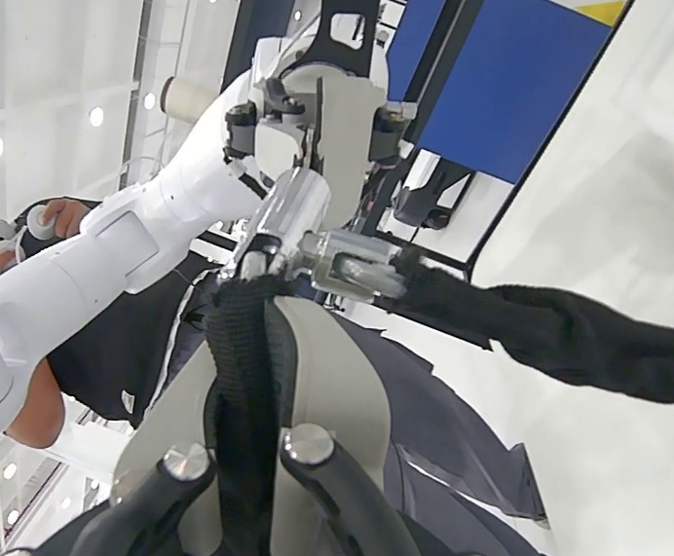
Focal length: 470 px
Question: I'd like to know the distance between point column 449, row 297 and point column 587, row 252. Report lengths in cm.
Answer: 39.0 cm.

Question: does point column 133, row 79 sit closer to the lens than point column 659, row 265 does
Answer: No.

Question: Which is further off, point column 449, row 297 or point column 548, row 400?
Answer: Point column 548, row 400.

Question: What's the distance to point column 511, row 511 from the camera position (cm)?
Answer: 103.5 cm.

